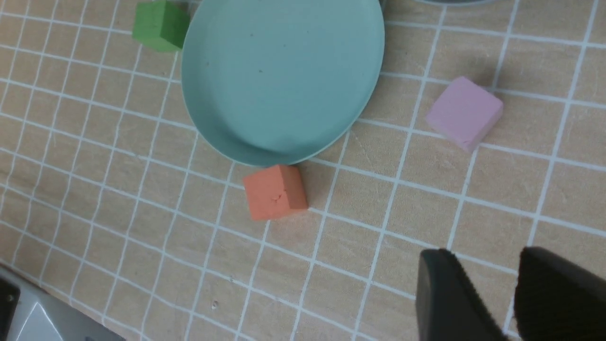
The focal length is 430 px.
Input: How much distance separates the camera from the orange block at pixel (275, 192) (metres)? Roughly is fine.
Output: 0.33 m
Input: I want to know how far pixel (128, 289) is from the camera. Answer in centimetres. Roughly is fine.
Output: 42 cm
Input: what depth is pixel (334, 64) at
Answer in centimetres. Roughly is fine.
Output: 35 cm
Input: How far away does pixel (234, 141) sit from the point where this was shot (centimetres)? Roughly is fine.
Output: 38 cm
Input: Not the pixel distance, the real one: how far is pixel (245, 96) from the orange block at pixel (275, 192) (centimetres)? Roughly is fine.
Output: 11 cm
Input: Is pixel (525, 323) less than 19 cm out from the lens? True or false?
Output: True
